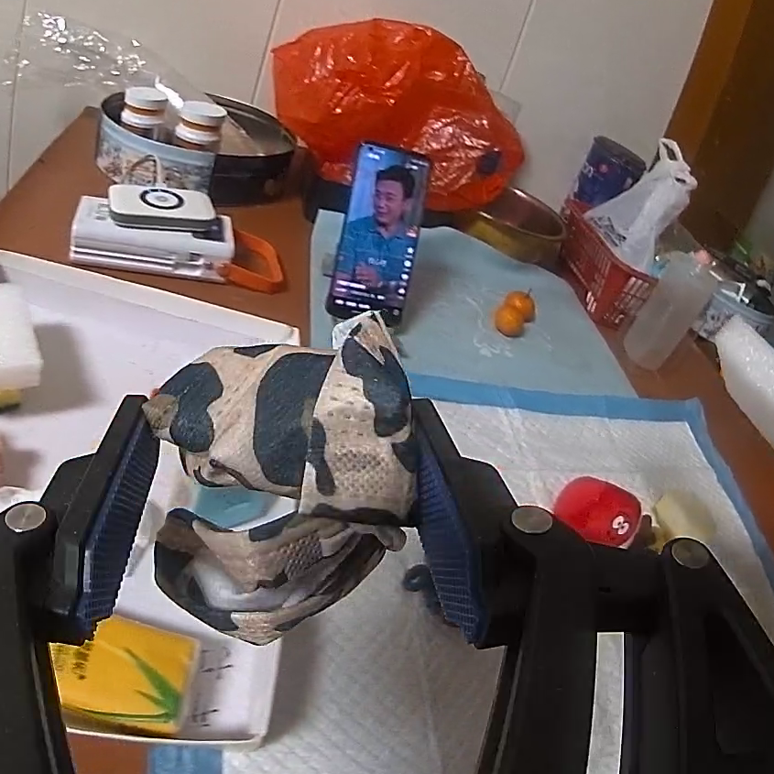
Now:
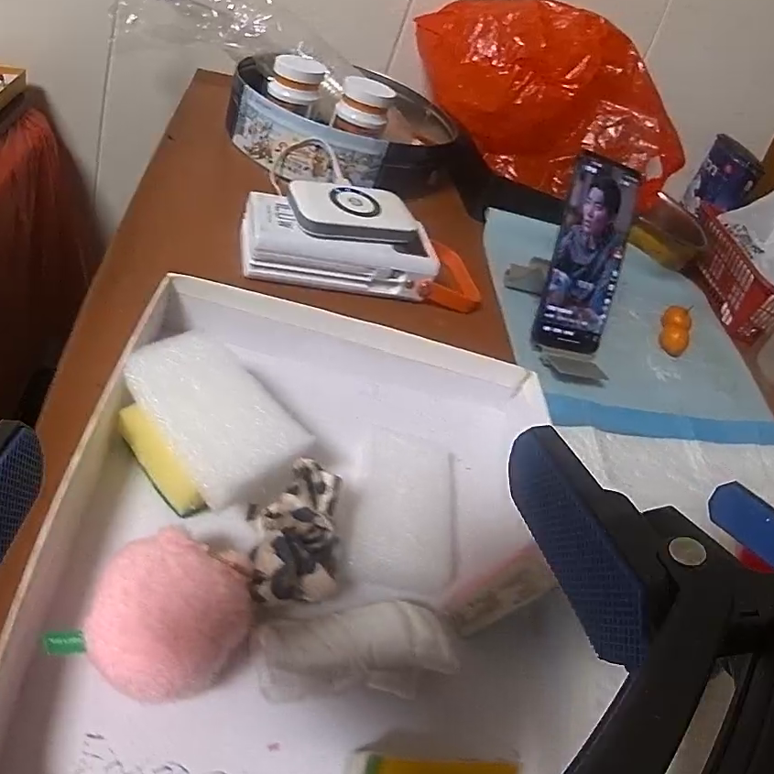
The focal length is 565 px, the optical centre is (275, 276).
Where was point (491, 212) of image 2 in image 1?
[320, 213]
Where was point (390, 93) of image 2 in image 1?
[221, 113]
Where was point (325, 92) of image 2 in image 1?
[170, 117]
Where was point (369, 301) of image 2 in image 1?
[172, 280]
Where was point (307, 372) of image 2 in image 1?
[100, 329]
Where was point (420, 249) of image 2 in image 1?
[220, 236]
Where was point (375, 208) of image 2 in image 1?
[178, 202]
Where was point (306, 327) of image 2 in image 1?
[97, 291]
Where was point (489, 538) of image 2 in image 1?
hidden
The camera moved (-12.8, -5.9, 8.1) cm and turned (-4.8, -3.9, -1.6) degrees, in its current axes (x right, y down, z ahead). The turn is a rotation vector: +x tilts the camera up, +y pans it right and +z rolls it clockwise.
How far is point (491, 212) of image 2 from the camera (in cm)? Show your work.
Same point in image 1: (320, 213)
Lens distortion: too large to triangulate
Depth ≈ 57.0 cm
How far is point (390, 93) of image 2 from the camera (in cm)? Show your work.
Same point in image 1: (221, 113)
Lens distortion: too large to triangulate
Depth ≈ 53.6 cm
